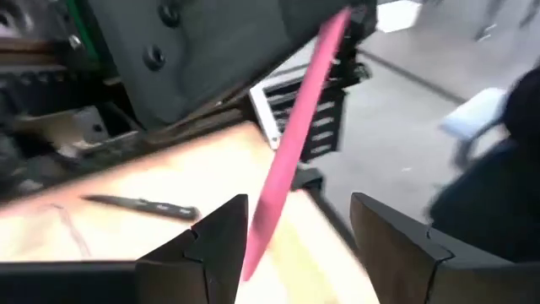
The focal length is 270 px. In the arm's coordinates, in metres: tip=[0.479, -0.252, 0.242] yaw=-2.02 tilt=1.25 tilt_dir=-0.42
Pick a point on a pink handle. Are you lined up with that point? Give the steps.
Pink handle: at (276, 187)
Going straight down, the gripper lands at: (297, 202)
Error right in the picture ≈ -0.008 m
Error up in the picture ≈ -0.005 m (measured parallel to the ground, though from here the point appears above the landing spot)
Picture right, in the arm's axes = (cos(yaw), sin(yaw)) = (cos(-2.02), sin(-2.02)) = (-0.434, -0.901)
Picture up, in the arm's axes = (-sin(yaw), cos(yaw)) = (0.901, -0.434)
Move = error right × picture right + error up × picture up = -0.008 × (-0.434, -0.901) + (-0.005) × (0.901, -0.434) = (-0.001, 0.009) m
New position = tip + move = (0.479, -0.252) + (-0.001, 0.009) = (0.478, -0.243) m
Distance to move = √((-0.001)² + 0.009²) = 0.009 m
Lined up (within 0.02 m)? 0.009 < 0.02, so yes
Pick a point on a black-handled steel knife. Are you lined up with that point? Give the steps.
Black-handled steel knife: at (186, 214)
Going straight down, the gripper lands at: (297, 202)
Error right in the picture ≈ -0.154 m
Error up in the picture ≈ 0.182 m (measured parallel to the ground, though from here the point appears below the landing spot)
Picture right, in the arm's axes = (cos(yaw), sin(yaw)) = (cos(-2.02), sin(-2.02)) = (-0.434, -0.901)
Picture up, in the arm's axes = (-sin(yaw), cos(yaw)) = (0.901, -0.434)
Move = error right × picture right + error up × picture up = -0.154 × (-0.434, -0.901) + 0.182 × (0.901, -0.434) = (0.231, 0.060) m
New position = tip + move = (0.479, -0.252) + (0.231, 0.060) = (0.710, -0.192) m
Distance to move = √(0.231² + 0.060²) = 0.239 m
Lined up (within 0.02 m)? 0.239 ≥ 0.02, so no
